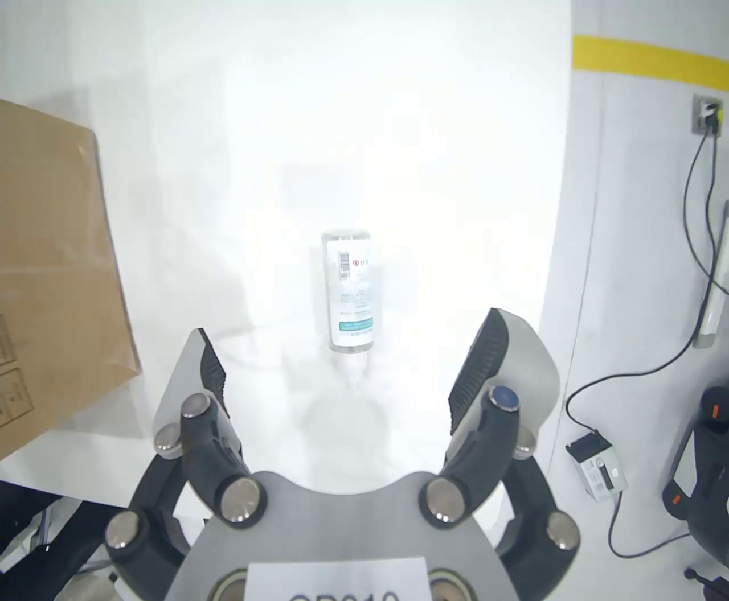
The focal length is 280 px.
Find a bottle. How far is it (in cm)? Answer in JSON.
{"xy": [347, 289], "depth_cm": 20.9}
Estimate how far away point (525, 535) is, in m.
0.065
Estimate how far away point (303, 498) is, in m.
0.058
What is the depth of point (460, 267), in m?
0.238
